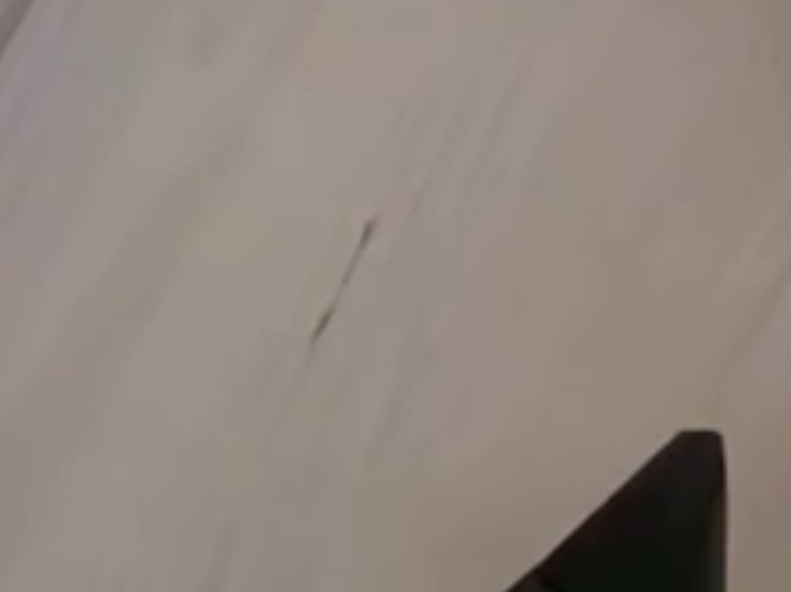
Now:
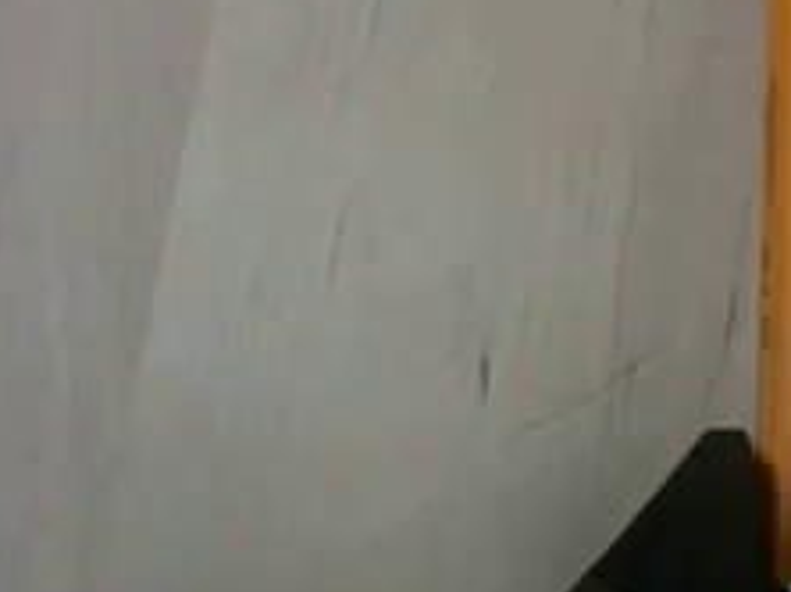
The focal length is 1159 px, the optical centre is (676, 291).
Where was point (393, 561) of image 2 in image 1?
out of view
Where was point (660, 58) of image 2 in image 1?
out of view
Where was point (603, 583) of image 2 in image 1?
on the gripper
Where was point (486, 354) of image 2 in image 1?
out of view
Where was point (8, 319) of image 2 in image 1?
out of view
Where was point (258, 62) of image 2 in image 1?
out of view
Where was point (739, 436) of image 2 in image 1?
on the gripper
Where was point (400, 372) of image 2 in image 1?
out of view
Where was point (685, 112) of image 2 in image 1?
out of view
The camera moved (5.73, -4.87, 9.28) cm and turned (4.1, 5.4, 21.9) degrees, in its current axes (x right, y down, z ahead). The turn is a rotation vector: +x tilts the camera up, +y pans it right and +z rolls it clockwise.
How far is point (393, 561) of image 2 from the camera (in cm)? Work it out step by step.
Match in image 1: out of view, so can't triangulate
Depth by eye ~ 10.3 cm
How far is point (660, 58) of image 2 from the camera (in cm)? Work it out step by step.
Match in image 1: out of view, so can't triangulate
Depth by eye ~ 11.5 cm
